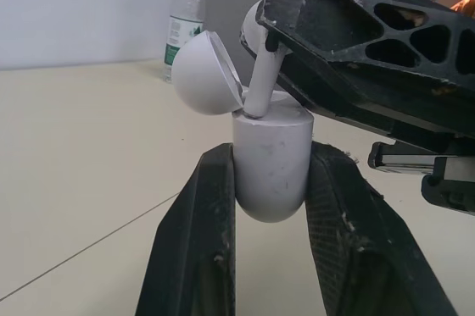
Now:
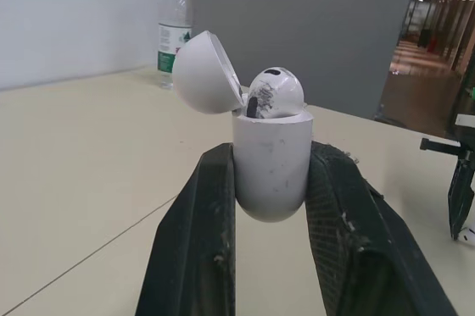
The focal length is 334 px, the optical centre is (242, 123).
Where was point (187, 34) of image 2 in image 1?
[198, 29]
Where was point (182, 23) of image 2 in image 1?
[194, 17]
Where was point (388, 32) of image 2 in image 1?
hidden
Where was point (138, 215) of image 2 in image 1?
[136, 211]
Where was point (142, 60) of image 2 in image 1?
[149, 52]
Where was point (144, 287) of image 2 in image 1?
on the gripper
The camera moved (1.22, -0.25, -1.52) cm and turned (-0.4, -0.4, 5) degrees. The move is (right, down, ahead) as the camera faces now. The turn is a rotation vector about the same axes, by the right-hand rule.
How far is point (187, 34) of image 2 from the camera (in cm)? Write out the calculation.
Same point in image 1: (198, 29)
Lens distortion: small
With the camera's turn undone = (198, 29) rotated by (0.4, 0.4, -5) degrees = (192, 31)
Disparity in x = 192 - 187 = 5 px, too small to triangulate
Depth: about 63.0 cm
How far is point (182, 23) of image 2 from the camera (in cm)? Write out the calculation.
Same point in image 1: (194, 17)
Lens distortion: small
With the camera's turn undone = (194, 17) rotated by (0.4, 0.4, -5) degrees = (187, 19)
Disparity in x = 187 - 182 = 5 px, too small to triangulate
Depth: about 61.8 cm
